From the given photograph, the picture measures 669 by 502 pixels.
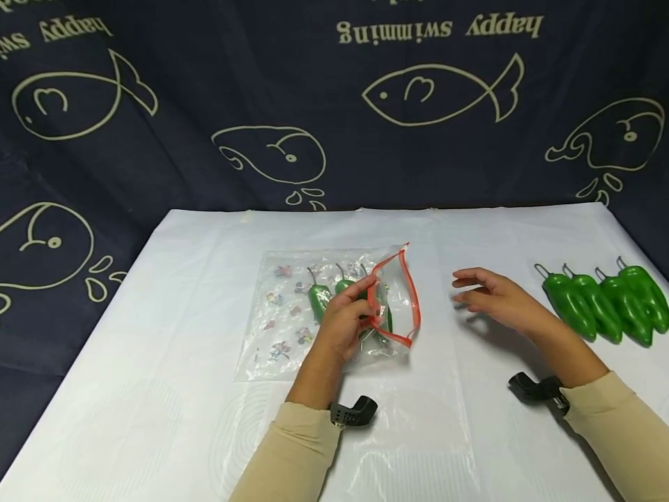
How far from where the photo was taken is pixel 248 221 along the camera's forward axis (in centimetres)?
75.0

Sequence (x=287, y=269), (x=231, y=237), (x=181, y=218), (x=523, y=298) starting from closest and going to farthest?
(x=523, y=298)
(x=287, y=269)
(x=231, y=237)
(x=181, y=218)

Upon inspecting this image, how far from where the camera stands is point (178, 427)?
461 millimetres

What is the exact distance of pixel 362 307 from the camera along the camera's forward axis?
0.44 meters

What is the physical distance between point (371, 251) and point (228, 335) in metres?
0.30

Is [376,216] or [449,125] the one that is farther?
[376,216]

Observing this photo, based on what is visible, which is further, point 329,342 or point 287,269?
point 287,269

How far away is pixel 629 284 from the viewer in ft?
1.65

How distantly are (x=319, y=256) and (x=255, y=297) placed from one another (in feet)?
0.47

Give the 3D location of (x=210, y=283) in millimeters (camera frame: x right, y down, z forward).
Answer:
(-232, 69, 628)

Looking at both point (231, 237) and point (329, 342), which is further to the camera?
point (231, 237)

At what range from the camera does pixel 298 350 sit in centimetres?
52.2

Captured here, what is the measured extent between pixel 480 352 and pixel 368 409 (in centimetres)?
20.3

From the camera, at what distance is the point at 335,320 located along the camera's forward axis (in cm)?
43.2

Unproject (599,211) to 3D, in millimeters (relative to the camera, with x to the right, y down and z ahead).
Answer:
(566, -94, 660)

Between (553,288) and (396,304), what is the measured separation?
0.26 meters

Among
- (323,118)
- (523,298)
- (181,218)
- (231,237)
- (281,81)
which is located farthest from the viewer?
(181,218)

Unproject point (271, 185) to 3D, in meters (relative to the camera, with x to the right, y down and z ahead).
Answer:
(-0.131, -0.153, 0.691)

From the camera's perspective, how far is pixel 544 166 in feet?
1.93

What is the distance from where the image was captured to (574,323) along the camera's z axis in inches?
19.07

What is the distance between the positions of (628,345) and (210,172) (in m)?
0.80

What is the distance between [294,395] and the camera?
1.332 feet

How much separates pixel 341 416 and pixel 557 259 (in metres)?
0.49
